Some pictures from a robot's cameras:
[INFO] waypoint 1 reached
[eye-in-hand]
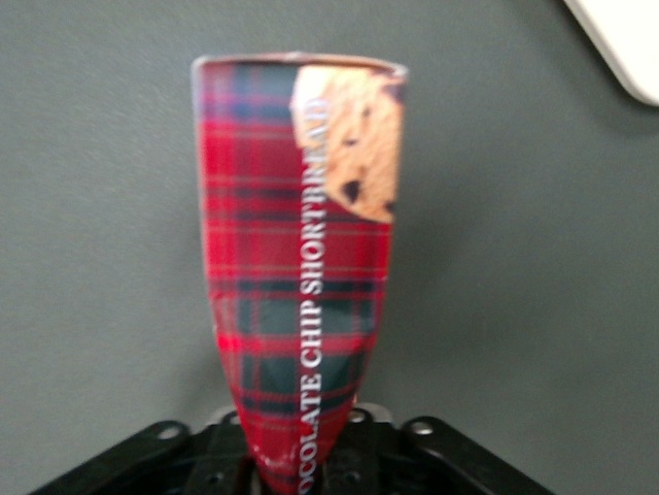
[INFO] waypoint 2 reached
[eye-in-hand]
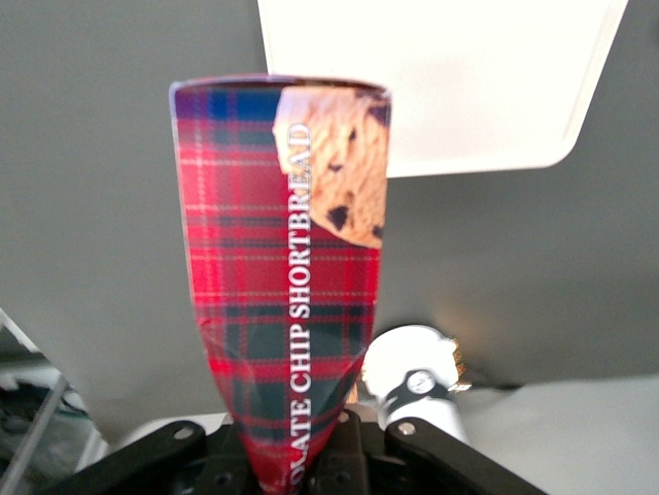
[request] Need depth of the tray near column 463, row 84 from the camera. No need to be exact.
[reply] Approximately 46 centimeters
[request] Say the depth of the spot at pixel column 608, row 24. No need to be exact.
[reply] Approximately 43 centimeters
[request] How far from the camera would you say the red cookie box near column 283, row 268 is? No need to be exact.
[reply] Approximately 8 centimeters
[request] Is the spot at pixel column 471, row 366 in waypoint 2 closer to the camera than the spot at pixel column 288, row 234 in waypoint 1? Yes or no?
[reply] No
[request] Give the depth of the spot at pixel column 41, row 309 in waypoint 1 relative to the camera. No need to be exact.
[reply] Approximately 17 centimeters
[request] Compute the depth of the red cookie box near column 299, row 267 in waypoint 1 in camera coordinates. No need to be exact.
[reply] Approximately 8 centimeters
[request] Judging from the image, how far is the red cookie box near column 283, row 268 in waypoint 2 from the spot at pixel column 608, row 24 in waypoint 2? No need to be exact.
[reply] Approximately 53 centimeters
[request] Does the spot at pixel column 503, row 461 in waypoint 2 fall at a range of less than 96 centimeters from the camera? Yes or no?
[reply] Yes
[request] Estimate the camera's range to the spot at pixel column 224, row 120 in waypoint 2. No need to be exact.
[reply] Approximately 7 centimeters
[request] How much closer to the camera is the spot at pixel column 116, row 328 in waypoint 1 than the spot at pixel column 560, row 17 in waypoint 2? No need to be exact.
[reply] 25 centimeters
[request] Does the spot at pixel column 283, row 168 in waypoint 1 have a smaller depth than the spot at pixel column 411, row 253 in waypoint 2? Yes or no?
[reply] Yes
